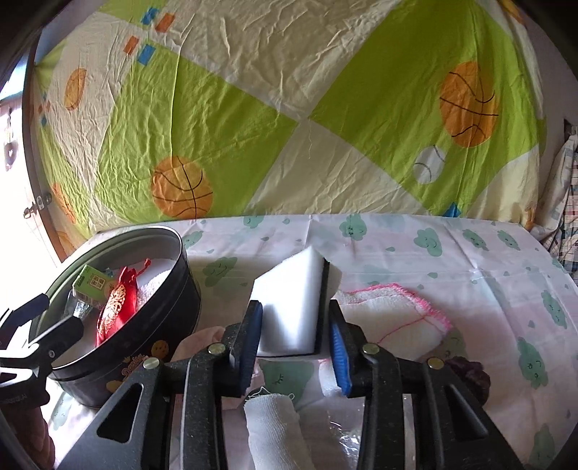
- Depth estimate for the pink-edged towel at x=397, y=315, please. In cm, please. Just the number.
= 15.2
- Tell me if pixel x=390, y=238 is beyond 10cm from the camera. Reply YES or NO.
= YES
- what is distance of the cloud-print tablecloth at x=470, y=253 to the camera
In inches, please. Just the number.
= 9.7
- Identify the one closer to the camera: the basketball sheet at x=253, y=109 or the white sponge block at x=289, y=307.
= white sponge block
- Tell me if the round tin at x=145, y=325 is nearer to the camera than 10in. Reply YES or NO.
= YES
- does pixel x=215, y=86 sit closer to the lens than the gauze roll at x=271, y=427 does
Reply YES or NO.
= NO
